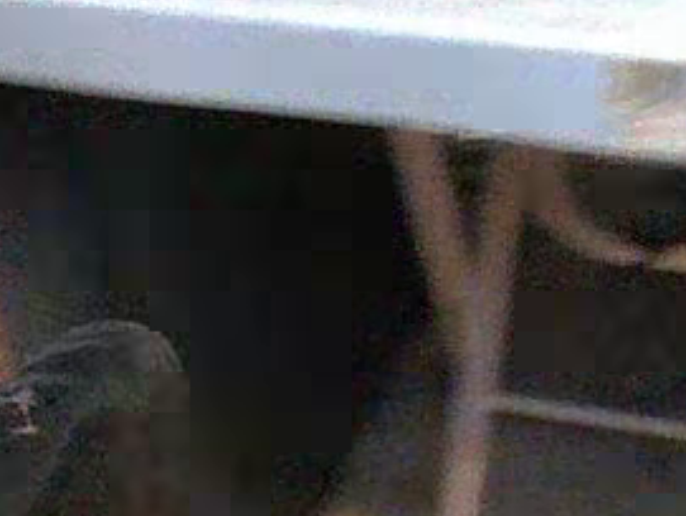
Check which of point (540, 185) and point (196, 24) is farther from the camera.
Answer: Point (540, 185) is farther.
What is the true 3D distance from point (540, 185) to point (150, 8)? Give it in cm.
Answer: It's about 50.4 cm.
Let me know the depth of point (150, 8). Give it in cm.
Answer: Close to 42.6 cm.
Can you tell how far point (487, 297) is from the camera? Give it in cm.
Answer: About 88.9 cm.
